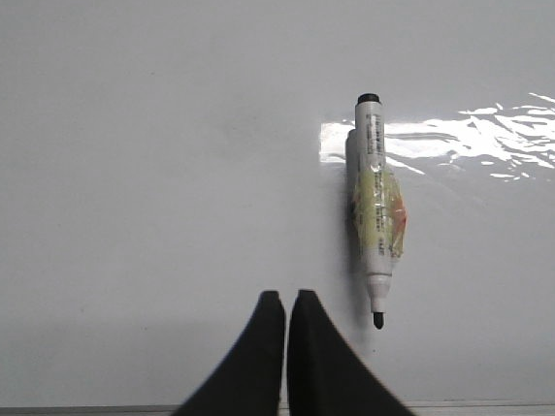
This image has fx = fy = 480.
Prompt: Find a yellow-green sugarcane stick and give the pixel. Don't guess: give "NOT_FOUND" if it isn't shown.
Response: NOT_FOUND

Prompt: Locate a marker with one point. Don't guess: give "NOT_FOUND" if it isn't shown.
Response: x=375, y=213

